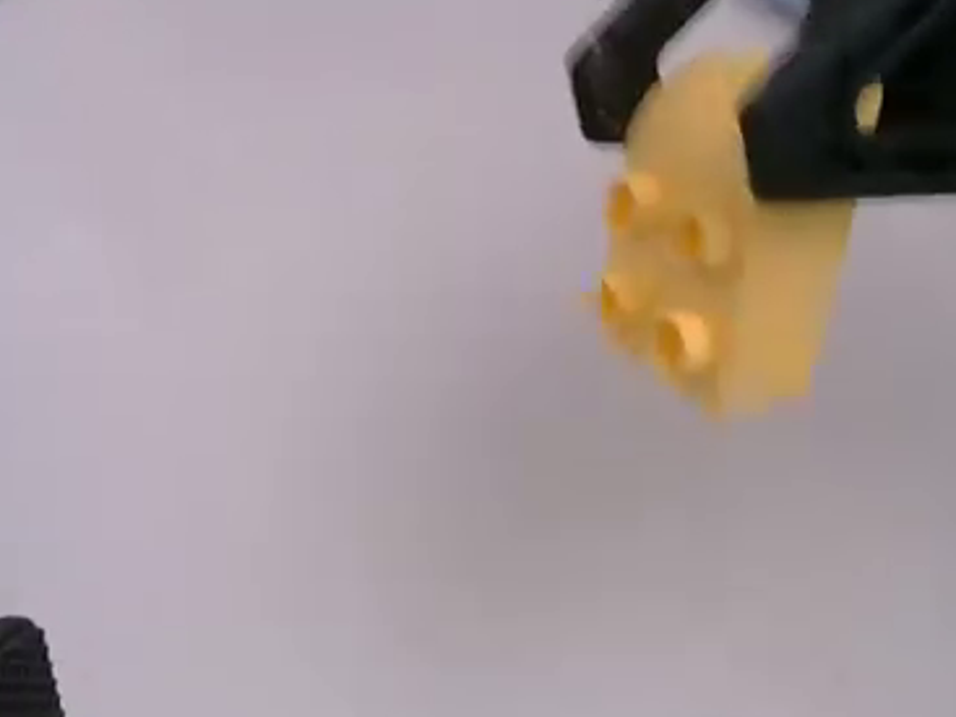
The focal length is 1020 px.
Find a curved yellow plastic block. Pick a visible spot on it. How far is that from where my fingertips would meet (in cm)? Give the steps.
Where the fingertips would meet: pixel (545, 671), depth ≈ 9.5 cm
Curved yellow plastic block: pixel (717, 285), depth ≈ 14.6 cm
Ahead = object depth − fingertip depth = 14.6 − 9.5 = 5.1 cm
Right of the fingertips ≈ 2.5 cm
Down from the fingertips ≈ -3.7 cm
Total distance = √(ahead² + right² + down²) = √(5.1² + 2.5² + (-3.7)²) = 6.8 cm
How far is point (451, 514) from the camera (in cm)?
31.1
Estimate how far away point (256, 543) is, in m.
0.29
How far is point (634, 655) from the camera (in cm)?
29.5
